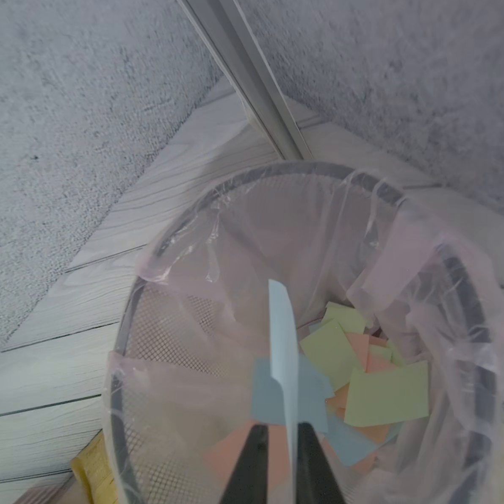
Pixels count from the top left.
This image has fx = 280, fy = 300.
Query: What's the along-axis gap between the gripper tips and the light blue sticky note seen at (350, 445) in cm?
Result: 9.7
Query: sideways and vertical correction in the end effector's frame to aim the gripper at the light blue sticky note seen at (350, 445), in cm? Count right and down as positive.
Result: [5.6, 16.0]
